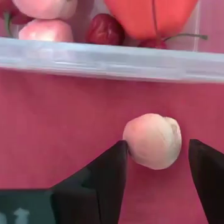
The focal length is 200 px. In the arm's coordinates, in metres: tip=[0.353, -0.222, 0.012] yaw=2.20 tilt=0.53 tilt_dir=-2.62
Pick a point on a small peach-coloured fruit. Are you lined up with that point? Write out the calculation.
Small peach-coloured fruit: at (153, 141)
Spot straight below the gripper: (156, 148)
Offset right in the image: about -0.003 m
Offset up in the image: about 0.003 m
Image right, in the arm's axes = (cos(yaw), sin(yaw)) = (cos(2.20), sin(2.20)) = (-0.589, 0.808)
Image up, in the arm's axes = (-sin(yaw), cos(yaw)) = (-0.808, -0.589)
Move = offset right * image right + offset up * image up = -0.003 * (-0.589, 0.808) + 0.003 * (-0.808, -0.589) = (-0.001, -0.004) m
Target = tip + move = (0.353, -0.222) + (-0.001, -0.004) = (0.352, -0.226) m
Length of the move = sqrt((-0.001)^2 + (-0.004)^2) = 0.004 m
Lined up (within 0.02 m)? 0.004 < 0.02, so yes
